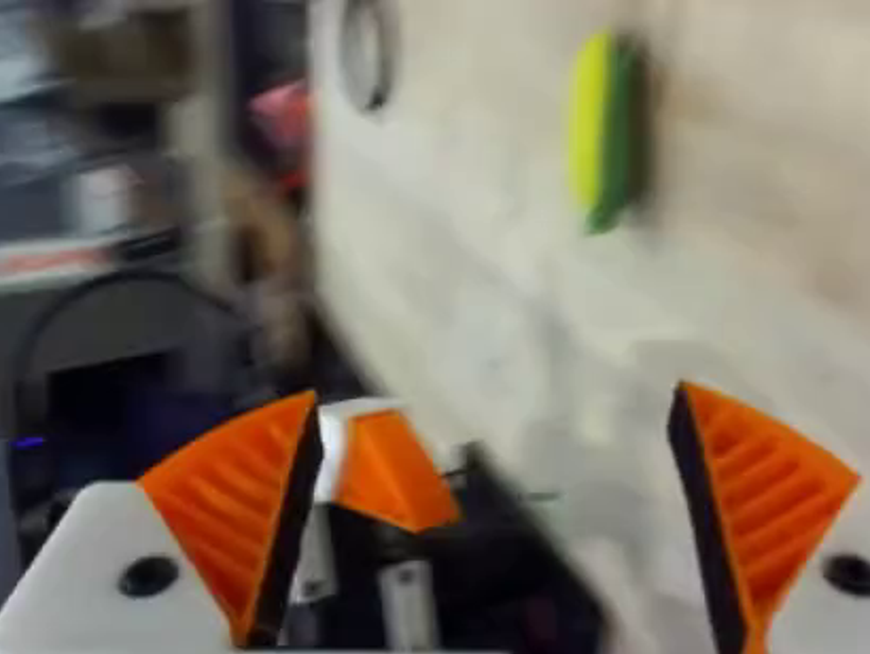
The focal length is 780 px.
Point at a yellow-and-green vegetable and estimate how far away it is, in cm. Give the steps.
Pixel: (601, 117)
Opposite edges: (571, 131), (635, 133)
Span in the image = sqrt((635 - 571)**2 + (133 - 131)**2) = 64 px
Real span ~ 3.1 cm
Distance from the camera = focal length * real span / span in the image = 780 * 3.1 / 64 = 37.8 cm
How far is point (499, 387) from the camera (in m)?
0.567
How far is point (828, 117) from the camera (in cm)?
28.8
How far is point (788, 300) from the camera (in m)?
0.320
